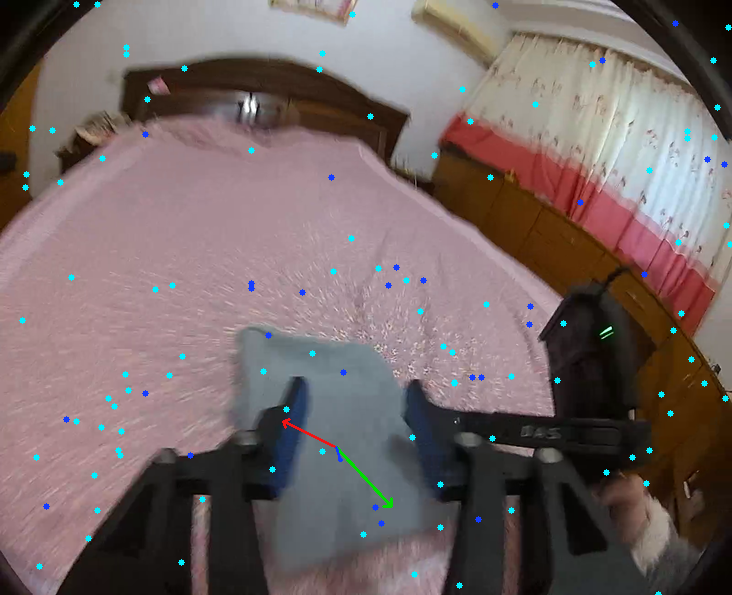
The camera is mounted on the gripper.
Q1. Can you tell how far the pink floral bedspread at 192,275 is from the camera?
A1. about 32.7 cm

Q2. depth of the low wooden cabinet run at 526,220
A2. about 183.9 cm

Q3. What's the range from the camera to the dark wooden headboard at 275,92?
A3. about 164.3 cm

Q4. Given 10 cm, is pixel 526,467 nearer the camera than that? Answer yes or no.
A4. yes

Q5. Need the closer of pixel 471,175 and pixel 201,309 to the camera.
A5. pixel 201,309

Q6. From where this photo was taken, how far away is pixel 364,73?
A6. about 182.2 cm

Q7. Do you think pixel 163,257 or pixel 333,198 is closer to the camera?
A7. pixel 163,257

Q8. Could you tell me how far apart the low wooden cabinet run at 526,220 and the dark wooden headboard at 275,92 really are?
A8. about 220.0 cm

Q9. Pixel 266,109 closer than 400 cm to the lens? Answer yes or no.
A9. yes

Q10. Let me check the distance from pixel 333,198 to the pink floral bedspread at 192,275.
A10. about 51.4 cm

